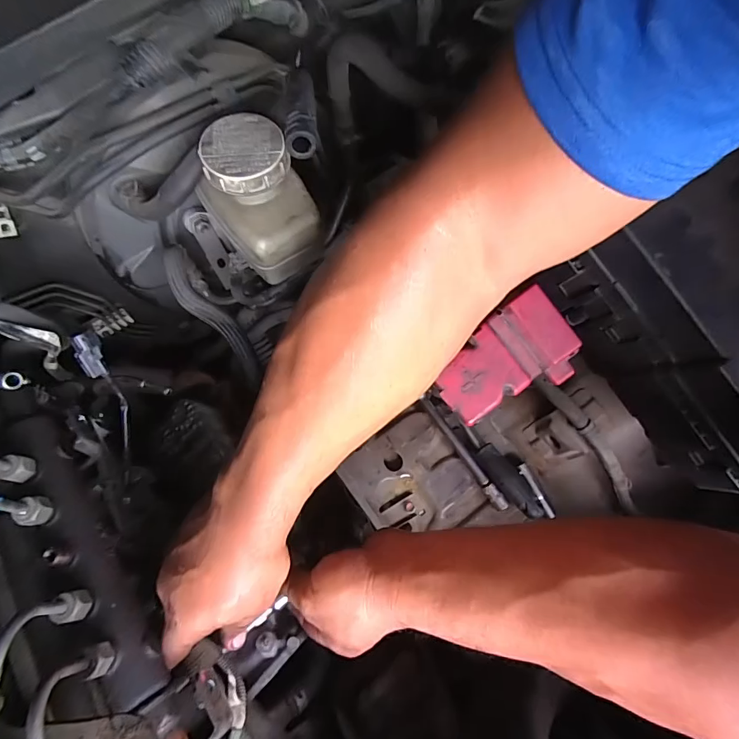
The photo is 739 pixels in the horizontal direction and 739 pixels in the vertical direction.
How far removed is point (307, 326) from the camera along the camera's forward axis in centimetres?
23.6

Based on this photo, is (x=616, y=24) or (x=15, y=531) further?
(x=15, y=531)

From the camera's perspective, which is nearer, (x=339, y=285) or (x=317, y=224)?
(x=339, y=285)

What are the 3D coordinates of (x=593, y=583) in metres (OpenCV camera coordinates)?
(0.126, 0.121, 0.240)

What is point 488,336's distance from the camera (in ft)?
0.95

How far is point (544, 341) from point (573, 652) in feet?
0.60

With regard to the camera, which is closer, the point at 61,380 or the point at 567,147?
the point at 567,147

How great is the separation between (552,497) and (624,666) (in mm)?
254

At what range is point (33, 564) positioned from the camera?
0.27 meters

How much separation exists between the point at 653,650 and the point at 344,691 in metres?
0.34

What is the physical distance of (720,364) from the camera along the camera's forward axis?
27.1cm

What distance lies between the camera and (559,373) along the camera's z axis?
298mm

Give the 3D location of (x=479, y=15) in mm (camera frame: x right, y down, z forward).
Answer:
(84, -270, 324)

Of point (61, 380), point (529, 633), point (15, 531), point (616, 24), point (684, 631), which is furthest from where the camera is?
point (61, 380)

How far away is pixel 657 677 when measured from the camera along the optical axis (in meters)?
0.21

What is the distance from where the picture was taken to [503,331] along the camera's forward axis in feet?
0.97

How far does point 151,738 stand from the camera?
0.21 metres

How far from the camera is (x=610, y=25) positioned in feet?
0.49

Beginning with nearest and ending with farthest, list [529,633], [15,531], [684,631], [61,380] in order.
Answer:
[684,631], [529,633], [15,531], [61,380]

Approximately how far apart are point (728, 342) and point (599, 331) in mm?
82

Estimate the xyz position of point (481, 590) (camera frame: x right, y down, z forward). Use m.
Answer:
(0.071, 0.139, 0.268)

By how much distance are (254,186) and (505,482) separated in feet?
1.20

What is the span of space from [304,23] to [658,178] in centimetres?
35.2
